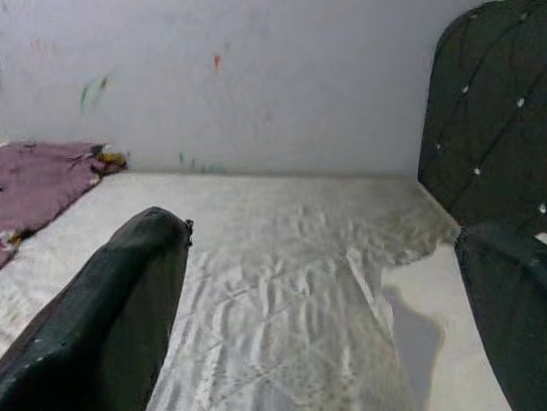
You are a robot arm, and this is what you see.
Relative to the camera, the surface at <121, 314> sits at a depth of 6.6 cm.
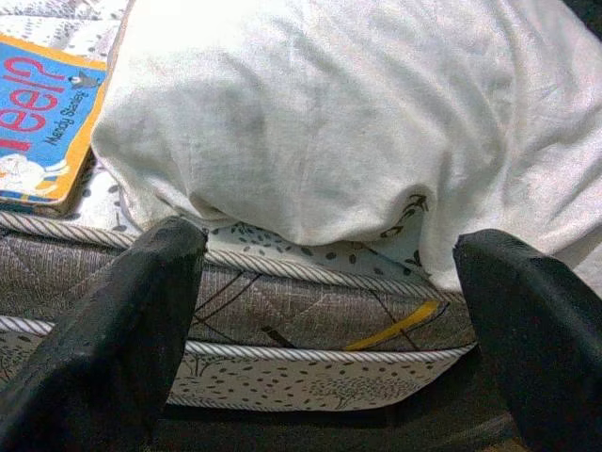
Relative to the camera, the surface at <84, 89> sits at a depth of 30.5 cm.
